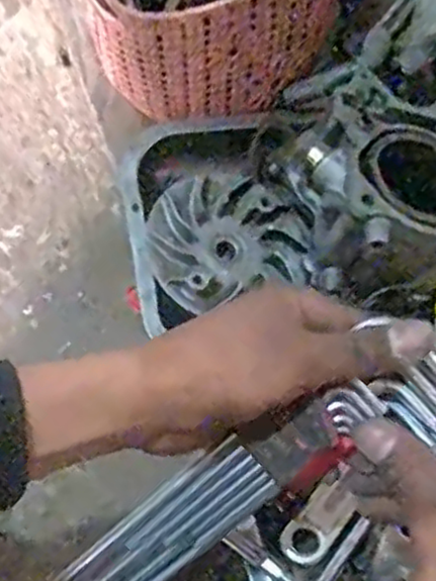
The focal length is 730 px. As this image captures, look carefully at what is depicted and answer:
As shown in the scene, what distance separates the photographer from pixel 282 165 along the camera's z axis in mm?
533

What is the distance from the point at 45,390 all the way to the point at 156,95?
305mm

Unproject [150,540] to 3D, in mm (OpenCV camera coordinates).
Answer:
(-34, 125, 352)

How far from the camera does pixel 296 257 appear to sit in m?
0.50

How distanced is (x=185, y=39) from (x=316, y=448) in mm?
277

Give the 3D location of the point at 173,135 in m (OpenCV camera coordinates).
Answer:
(-0.033, -0.108, 0.531)

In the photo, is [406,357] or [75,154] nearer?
[406,357]

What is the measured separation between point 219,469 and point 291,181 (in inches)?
9.86

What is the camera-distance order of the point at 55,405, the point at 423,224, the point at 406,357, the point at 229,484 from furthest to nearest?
1. the point at 423,224
2. the point at 229,484
3. the point at 406,357
4. the point at 55,405

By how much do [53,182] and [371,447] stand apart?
18.13 inches

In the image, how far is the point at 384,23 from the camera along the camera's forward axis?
54.3 cm

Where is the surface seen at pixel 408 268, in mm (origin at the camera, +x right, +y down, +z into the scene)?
(116, -12, 479)

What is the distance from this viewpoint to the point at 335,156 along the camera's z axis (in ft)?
1.54

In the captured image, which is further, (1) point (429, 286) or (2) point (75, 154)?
(2) point (75, 154)

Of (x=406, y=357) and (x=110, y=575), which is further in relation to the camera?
(x=110, y=575)

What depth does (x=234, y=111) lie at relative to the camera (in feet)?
1.75

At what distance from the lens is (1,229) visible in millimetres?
655

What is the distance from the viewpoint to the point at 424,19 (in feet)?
1.80

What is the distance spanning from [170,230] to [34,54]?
1.160ft

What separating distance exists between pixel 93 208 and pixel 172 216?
0.21 meters

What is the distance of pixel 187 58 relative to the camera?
487 millimetres

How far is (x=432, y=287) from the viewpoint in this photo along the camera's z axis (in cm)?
50.1

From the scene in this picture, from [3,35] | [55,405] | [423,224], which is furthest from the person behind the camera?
[3,35]
